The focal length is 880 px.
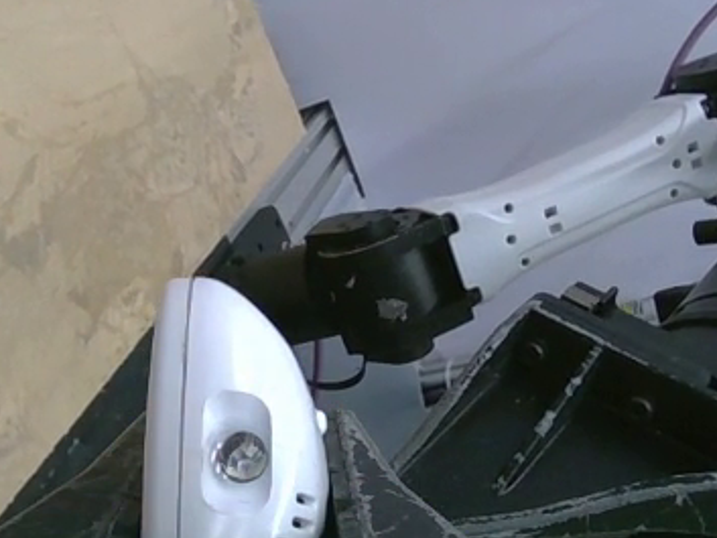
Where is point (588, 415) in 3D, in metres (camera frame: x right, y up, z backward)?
(0.057, -0.037, -0.223)

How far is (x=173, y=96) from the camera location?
22.16 inches

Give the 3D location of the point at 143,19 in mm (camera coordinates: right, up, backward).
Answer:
(-138, 159, -548)

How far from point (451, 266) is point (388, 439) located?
0.30 meters

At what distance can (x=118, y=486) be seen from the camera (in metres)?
0.10

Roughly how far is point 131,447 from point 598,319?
15.2 centimetres

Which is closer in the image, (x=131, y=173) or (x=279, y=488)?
(x=279, y=488)

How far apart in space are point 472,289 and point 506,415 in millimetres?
302

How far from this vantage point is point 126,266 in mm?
472

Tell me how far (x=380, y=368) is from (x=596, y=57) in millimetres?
327

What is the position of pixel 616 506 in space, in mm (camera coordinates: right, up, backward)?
(57, -53, -198)

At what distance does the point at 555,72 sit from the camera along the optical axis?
0.77 metres

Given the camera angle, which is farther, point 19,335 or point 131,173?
point 131,173

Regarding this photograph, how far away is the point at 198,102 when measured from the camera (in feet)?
1.94

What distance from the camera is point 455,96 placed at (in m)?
0.79

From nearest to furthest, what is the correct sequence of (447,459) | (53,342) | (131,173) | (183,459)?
(183,459) < (447,459) < (53,342) < (131,173)

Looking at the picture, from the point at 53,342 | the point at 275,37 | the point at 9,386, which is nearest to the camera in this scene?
the point at 9,386

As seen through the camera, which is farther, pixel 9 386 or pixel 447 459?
pixel 9 386

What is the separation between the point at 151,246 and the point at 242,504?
422 mm

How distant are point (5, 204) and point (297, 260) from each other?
0.18 m

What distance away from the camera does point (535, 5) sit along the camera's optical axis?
2.452 feet

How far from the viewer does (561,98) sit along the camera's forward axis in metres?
0.78

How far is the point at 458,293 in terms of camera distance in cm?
51.5
